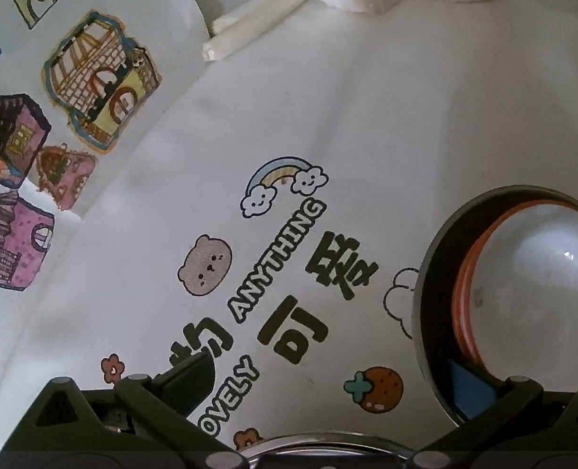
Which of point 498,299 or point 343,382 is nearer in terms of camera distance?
point 498,299

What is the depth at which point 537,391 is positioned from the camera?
2.82 inches

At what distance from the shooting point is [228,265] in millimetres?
229

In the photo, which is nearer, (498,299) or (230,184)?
(498,299)

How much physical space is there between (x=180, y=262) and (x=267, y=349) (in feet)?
0.284

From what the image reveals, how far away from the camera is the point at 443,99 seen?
9.48 inches

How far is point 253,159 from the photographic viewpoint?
0.836ft

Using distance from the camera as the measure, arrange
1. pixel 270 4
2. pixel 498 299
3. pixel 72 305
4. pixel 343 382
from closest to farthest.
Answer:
pixel 498 299 < pixel 343 382 < pixel 72 305 < pixel 270 4

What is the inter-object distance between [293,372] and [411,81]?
0.231 meters

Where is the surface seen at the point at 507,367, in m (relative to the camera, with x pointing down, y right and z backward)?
(0.062, 0.103, -0.136)

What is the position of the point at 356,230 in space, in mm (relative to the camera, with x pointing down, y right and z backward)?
(-3, 42, -218)

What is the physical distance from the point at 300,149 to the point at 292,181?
2.6 cm

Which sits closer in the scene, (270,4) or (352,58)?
(352,58)

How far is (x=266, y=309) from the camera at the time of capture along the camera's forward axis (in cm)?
21.3

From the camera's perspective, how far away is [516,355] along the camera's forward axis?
0.445 feet

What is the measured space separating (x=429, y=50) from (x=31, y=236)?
0.372 metres

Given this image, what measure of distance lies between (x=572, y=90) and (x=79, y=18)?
1.314 feet

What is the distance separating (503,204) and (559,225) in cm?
2.9

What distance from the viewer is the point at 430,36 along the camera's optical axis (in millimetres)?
269

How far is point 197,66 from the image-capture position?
297 mm

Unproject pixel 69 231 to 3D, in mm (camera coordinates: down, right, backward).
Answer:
(-8, -196, -271)

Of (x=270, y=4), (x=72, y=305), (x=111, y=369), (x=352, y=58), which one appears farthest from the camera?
(x=270, y=4)

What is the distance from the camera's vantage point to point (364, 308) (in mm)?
200
